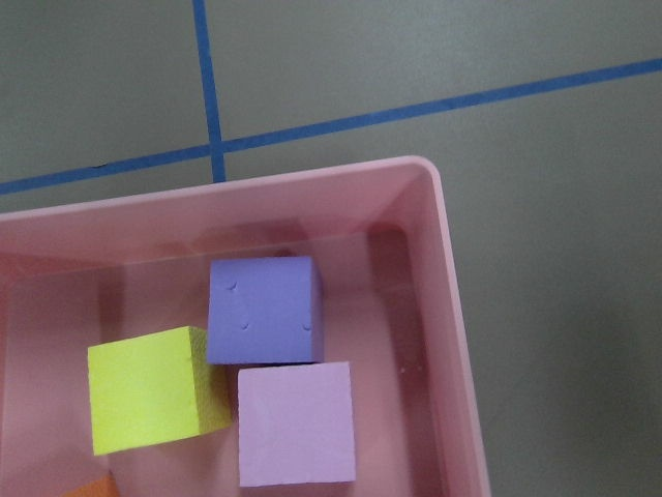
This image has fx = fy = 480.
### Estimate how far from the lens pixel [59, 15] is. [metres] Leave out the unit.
0.417

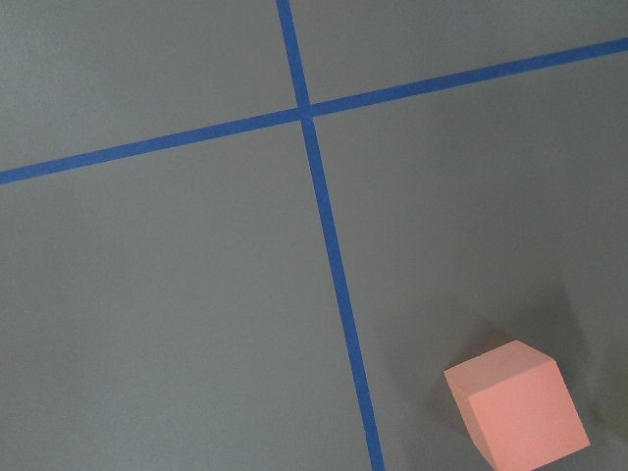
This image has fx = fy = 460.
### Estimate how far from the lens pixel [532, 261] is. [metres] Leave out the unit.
0.356

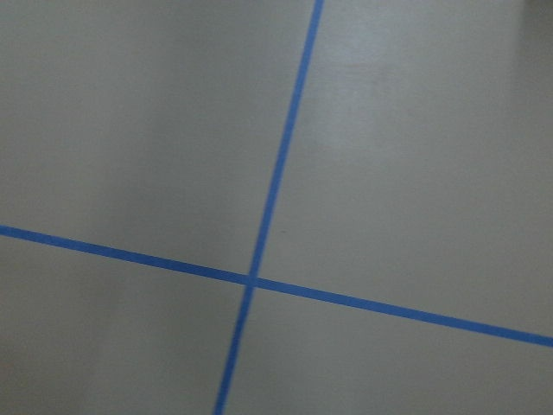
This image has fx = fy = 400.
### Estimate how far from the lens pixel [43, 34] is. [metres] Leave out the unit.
0.431

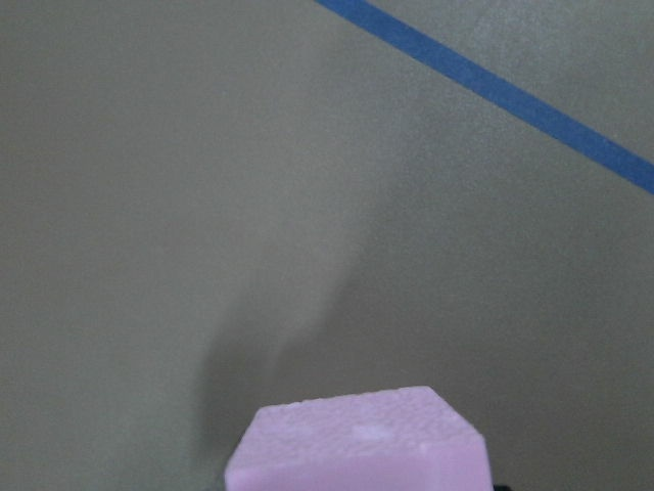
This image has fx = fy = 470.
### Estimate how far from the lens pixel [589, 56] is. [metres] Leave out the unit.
0.179

